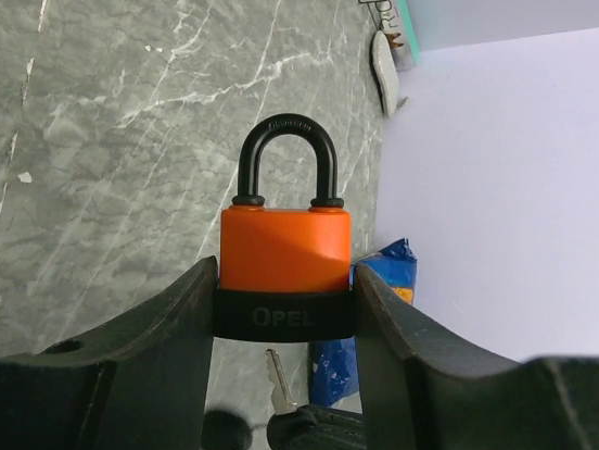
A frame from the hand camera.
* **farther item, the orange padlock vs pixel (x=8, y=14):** Pixel (x=8, y=14)
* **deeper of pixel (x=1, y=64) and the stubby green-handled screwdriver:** Not found
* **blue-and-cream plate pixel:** Not in this picture
